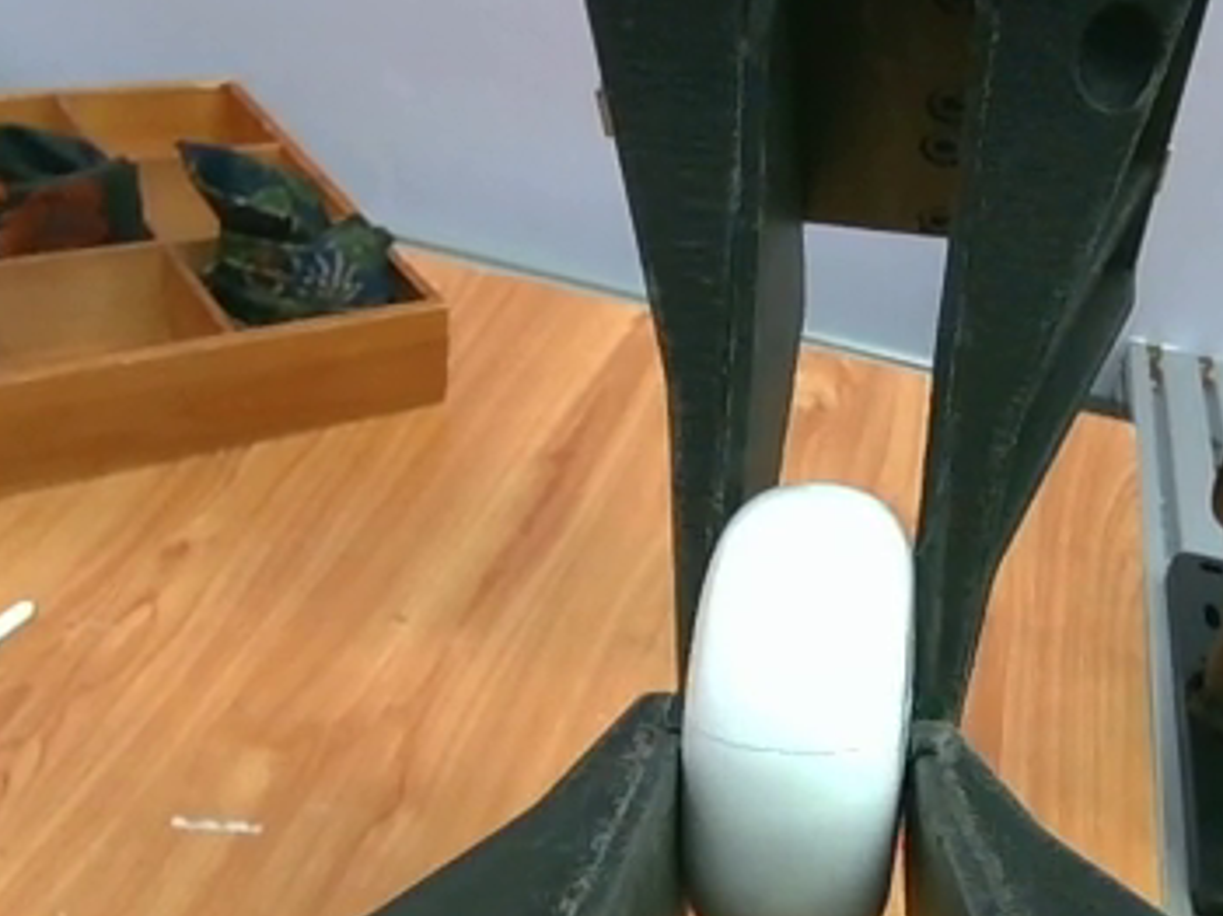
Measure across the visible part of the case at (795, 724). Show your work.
Actual span ~ 2.0 cm
Edges: (681, 718), (908, 731)
Apparent span = sqrt((908 - 681)**2 + (731 - 718)**2) = 227 px
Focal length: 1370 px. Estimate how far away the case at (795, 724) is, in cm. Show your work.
Distance = focal length * actual span / apparent span = 1370 * 2.0 / 227 = 12.1 cm
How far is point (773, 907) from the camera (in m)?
0.122
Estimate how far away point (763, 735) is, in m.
0.118
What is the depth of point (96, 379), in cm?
50.0
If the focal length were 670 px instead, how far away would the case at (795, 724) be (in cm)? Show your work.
Distance = focal length * actual span / apparent span = 670 * 2.0 / 227 = 5.9 cm
